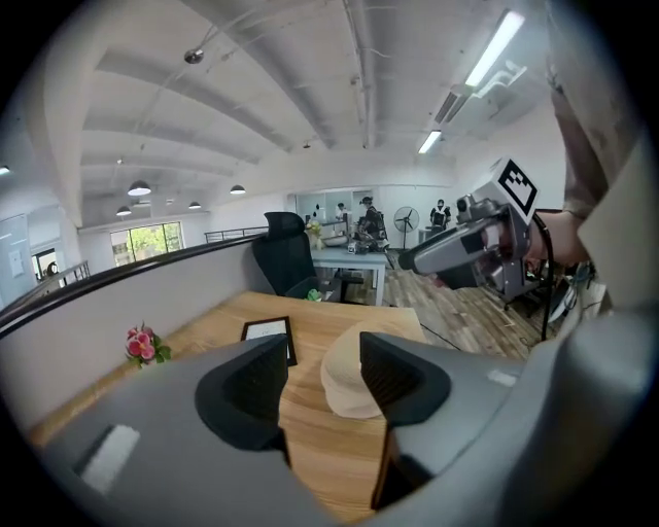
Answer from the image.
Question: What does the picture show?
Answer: A fisheye view from a gripper over a wooden table with a beige hat, a dark-framed item and pink flowers, in a bright white room with an office chair and equipment in the background.

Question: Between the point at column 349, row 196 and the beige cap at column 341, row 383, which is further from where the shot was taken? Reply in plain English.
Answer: Of the beige cap at column 341, row 383 and the point at column 349, row 196, the more distant from the viewpoint is the point at column 349, row 196.

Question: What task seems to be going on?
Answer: Grippers are being positioned over a table, seemingly to handle the beige hat or the framed item.

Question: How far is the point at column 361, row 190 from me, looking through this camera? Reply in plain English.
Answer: The point at column 361, row 190 lies at roughly 16 ft from the camera.

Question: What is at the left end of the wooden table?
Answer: Pink flowers with green leaves

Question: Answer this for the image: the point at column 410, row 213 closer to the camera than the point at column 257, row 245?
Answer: No.

